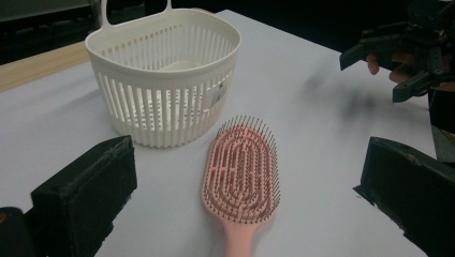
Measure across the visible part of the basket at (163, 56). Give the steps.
Actual span ≈ 13.4 cm
Edges: (88, 51), (226, 94)
Apparent span = √((226 - 88)² + (94 - 51)²) = 145 px
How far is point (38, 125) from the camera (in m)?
0.255
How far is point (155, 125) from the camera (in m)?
0.228
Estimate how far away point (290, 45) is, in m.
0.535
